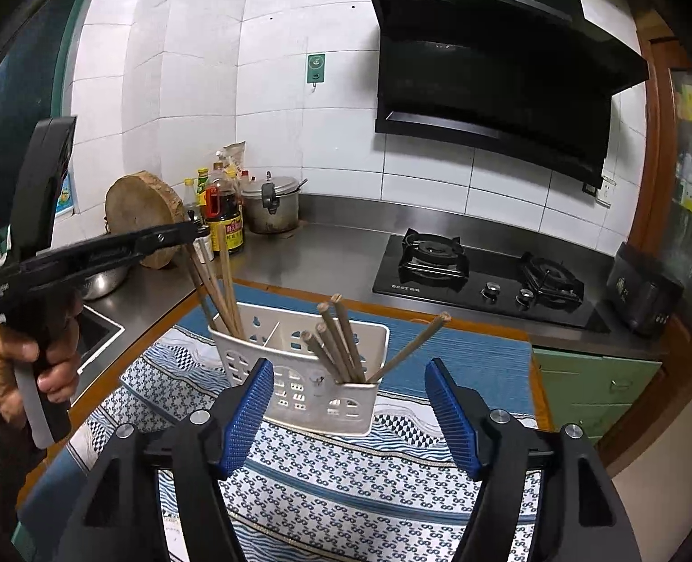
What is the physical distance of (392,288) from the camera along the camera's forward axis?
2.270ft

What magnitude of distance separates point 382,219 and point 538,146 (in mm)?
675

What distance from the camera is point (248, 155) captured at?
42.09 inches

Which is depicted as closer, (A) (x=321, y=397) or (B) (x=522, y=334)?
(A) (x=321, y=397)

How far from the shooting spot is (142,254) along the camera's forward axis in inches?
5.17

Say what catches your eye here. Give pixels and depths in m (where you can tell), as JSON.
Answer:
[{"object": "white utensil holder", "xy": [302, 382], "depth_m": 0.273}, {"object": "chopstick", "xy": [202, 274]}, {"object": "steel tabletop", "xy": [326, 252], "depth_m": 0.868}, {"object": "stove", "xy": [483, 274], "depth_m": 0.795}, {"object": "patterned cloth", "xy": [348, 481], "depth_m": 0.259}]

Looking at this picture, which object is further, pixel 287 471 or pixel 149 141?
pixel 149 141

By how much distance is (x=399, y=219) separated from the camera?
3.381ft

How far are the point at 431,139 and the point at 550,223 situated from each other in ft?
1.902

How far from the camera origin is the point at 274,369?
0.894 ft

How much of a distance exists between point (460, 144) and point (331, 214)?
1.881 ft

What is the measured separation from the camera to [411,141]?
901 millimetres

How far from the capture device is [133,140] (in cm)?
67.5

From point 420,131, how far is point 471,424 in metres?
0.964

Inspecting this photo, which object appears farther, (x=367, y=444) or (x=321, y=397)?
(x=367, y=444)

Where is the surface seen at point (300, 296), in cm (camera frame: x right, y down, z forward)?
(-10.4, 3.5, 62.8)

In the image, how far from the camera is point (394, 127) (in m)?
0.843

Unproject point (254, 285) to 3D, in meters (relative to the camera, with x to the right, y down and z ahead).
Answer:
(-0.227, 0.011, 0.664)
